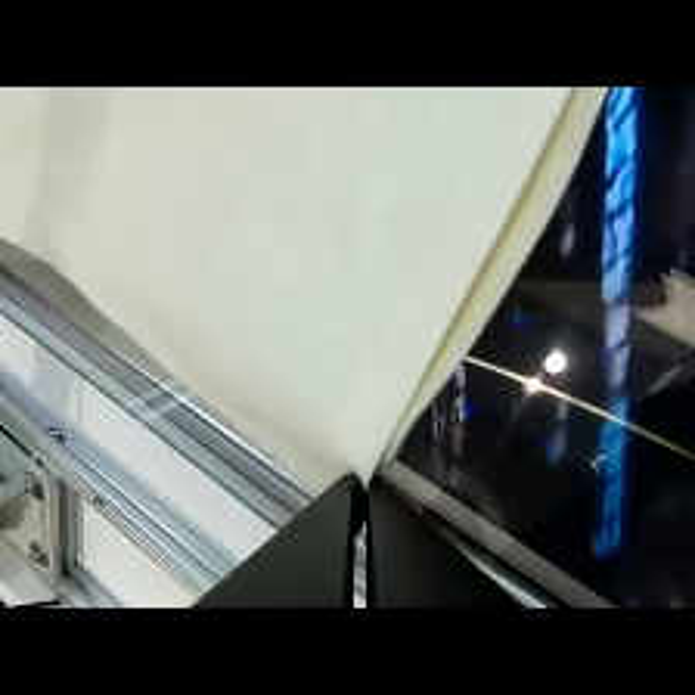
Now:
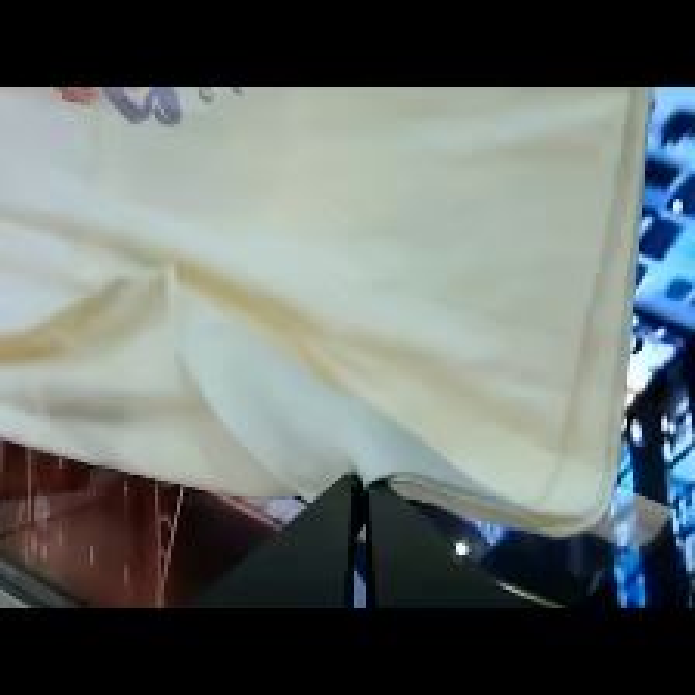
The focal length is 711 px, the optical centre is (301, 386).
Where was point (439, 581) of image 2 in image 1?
on the gripper
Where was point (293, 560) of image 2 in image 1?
on the gripper
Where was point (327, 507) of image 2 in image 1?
on the gripper
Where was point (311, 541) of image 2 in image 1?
on the gripper
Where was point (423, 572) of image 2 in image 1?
on the gripper
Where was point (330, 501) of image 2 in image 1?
on the gripper
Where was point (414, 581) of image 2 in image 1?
on the gripper
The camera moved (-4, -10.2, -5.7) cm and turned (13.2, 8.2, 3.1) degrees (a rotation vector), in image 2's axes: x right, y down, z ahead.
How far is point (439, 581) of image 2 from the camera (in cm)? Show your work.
Match in image 1: it moves with the camera, so can't triangulate
Estimated depth ≈ 11.1 cm
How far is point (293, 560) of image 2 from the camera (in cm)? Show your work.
Match in image 1: it moves with the camera, so can't triangulate
Estimated depth ≈ 11.8 cm
